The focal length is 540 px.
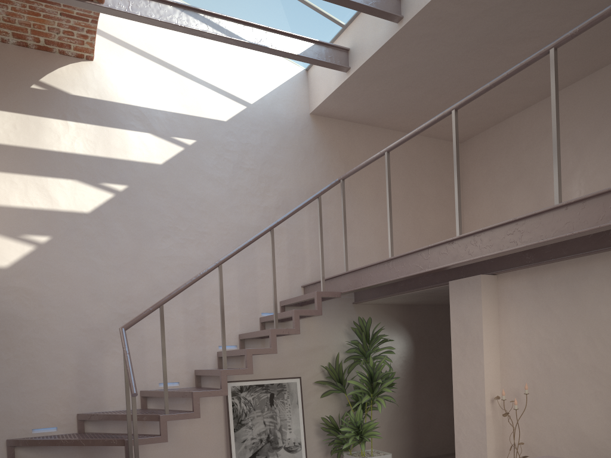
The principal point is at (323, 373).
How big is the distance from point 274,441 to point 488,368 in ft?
8.31

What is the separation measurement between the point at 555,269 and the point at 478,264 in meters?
0.81

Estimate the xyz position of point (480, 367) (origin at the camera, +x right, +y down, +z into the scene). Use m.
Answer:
(1.34, -0.05, 4.61)

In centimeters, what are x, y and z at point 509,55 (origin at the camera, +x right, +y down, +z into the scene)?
(181, -311, 529)

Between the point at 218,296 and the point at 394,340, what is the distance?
2362mm

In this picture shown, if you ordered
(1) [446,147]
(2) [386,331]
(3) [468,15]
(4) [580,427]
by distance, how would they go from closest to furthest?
(4) [580,427], (3) [468,15], (2) [386,331], (1) [446,147]

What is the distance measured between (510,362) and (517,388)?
23 cm

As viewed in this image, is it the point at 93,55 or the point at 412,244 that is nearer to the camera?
the point at 93,55

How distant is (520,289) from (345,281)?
69.7 inches

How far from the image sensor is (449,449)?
7393 millimetres

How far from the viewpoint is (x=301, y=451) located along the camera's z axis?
615 cm

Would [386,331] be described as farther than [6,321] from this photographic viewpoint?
Yes

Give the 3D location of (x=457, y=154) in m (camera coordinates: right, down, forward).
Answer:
(0.99, -1.62, 4.00)

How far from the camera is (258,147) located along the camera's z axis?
607 cm

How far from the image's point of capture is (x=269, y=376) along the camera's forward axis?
6.14 m

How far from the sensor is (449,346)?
7392 millimetres

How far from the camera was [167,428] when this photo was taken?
5.61 metres

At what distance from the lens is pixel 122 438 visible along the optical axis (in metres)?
4.72

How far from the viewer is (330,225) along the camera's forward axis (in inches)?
256

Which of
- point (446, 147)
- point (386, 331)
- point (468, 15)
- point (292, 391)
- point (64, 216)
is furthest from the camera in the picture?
point (446, 147)

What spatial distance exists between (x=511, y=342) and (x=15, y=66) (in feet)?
16.7

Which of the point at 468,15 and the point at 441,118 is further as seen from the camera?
the point at 468,15

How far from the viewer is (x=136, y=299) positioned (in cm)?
546
